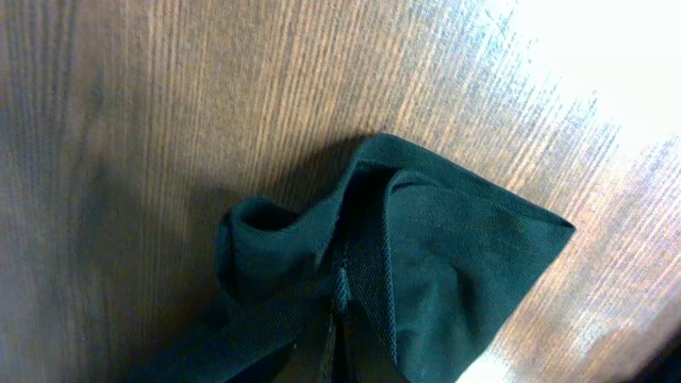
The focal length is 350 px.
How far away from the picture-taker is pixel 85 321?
0.675 feet

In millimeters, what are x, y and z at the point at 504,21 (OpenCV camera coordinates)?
(63, -63, 128)

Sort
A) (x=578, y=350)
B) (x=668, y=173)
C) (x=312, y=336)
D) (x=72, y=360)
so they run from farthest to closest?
(x=72, y=360) → (x=578, y=350) → (x=668, y=173) → (x=312, y=336)

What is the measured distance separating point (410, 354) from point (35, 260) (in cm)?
21.2

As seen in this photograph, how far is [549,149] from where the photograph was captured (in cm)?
14.8

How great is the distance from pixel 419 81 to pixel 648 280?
0.525ft

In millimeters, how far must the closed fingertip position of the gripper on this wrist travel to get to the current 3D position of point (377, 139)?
79

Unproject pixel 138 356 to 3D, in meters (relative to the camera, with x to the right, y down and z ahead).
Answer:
(-0.126, 0.106, 0.217)

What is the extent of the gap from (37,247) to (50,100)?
86 mm

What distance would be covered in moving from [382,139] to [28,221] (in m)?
0.185

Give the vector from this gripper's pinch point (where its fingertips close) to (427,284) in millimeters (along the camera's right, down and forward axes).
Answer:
(46, 13, 80)

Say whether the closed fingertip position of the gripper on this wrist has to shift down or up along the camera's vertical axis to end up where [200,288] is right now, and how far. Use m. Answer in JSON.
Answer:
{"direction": "down", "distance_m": 0.020}

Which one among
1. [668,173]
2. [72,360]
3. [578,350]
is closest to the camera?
[668,173]

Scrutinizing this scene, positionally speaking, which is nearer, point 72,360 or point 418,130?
point 418,130

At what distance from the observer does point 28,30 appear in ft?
0.449

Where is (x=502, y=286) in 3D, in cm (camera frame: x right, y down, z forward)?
(8.3, 4.8, 17.3)

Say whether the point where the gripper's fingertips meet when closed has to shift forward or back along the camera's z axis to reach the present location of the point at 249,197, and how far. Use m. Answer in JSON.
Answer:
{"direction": "forward", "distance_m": 0.069}

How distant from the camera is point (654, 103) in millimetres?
139

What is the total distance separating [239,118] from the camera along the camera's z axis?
0.148 m

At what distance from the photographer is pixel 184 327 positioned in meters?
0.204

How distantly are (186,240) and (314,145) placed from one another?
0.085m

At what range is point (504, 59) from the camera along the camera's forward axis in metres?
0.134

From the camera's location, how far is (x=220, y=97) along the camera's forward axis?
145 millimetres

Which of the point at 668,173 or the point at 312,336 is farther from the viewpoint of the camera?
the point at 668,173

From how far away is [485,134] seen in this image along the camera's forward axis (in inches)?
5.78

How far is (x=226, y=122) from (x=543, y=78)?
0.132 m

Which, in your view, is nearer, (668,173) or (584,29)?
(584,29)
